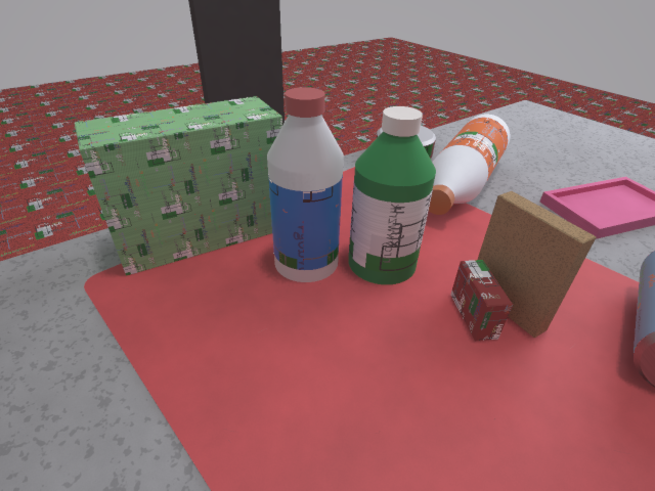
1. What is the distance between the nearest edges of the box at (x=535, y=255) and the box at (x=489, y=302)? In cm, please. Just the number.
0.6
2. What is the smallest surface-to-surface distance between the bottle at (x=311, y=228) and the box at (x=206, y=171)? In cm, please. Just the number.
2.6
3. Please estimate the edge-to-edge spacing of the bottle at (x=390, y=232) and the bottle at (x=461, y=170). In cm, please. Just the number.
5.1
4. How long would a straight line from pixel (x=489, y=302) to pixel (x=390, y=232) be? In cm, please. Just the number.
9.4
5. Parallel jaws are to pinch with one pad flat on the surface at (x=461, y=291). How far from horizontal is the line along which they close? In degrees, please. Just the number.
0
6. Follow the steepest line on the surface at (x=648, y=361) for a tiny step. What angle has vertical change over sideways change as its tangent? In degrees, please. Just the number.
90
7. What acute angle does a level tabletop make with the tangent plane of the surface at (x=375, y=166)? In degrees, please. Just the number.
55
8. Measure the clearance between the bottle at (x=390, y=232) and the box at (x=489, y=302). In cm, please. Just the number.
4.0
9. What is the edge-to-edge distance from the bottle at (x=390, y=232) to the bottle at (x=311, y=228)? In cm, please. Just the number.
1.0
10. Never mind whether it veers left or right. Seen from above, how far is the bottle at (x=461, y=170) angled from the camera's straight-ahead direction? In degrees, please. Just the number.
30
